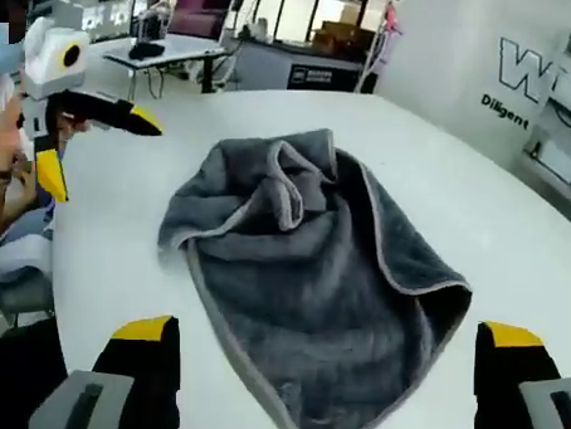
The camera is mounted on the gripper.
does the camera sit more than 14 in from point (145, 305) no
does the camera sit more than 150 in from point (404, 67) no
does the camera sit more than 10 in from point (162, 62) yes
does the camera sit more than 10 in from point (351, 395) no
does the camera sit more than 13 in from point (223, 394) no
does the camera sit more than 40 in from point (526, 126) yes
